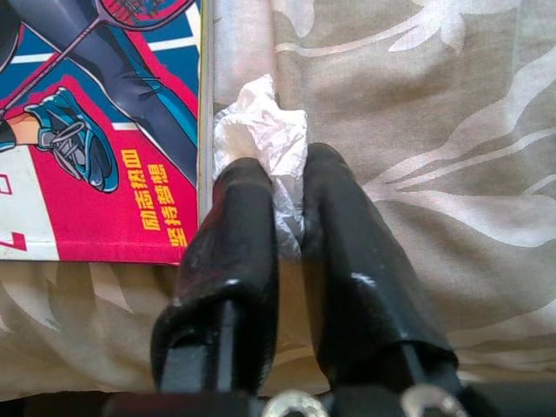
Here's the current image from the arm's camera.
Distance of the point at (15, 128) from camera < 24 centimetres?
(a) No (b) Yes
b

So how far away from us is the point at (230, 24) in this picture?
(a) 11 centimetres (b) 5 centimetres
a

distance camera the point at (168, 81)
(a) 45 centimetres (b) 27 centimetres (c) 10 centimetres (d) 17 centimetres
c

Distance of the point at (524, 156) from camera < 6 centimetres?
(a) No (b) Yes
a

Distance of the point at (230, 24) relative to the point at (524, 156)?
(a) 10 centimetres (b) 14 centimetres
a

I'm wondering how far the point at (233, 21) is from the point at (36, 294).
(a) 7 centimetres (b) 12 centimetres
b

